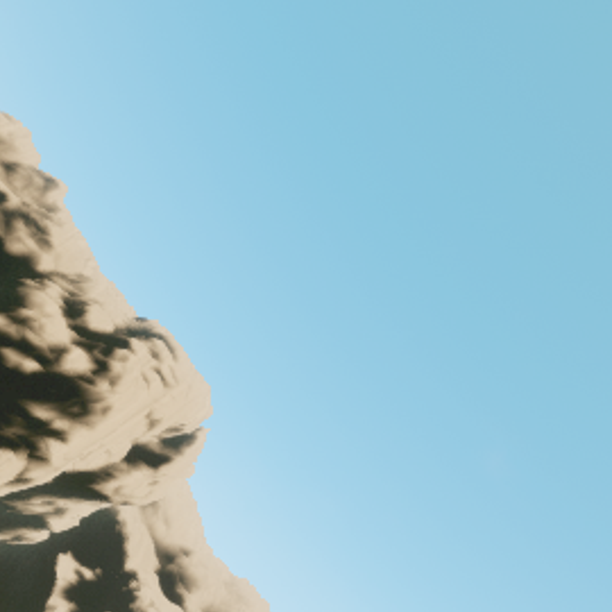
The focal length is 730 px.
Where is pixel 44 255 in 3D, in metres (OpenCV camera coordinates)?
(-18.04, -3.21, 49.87)

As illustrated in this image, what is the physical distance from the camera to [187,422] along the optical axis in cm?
5015

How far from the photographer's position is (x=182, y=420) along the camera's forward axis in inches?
1954

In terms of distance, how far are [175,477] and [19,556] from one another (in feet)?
63.0

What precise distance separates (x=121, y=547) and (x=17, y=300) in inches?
1156

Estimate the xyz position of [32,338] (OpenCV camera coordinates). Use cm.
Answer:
(-1600, 210, 4199)

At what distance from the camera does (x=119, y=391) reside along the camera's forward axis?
4375cm

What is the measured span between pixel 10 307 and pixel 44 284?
175 inches

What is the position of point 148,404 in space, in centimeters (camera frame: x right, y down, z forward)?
(-1044, 659, 4661)

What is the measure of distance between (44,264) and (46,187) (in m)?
10.7

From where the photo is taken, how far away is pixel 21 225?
50.3 m

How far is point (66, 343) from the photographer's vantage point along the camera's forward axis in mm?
43612

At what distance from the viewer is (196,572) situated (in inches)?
2658

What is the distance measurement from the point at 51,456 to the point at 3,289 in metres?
10.6

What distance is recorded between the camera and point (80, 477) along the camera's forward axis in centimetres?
4729

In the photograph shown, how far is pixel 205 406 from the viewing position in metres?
52.3

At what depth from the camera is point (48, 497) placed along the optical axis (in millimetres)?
49112

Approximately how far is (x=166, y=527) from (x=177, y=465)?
2271 cm
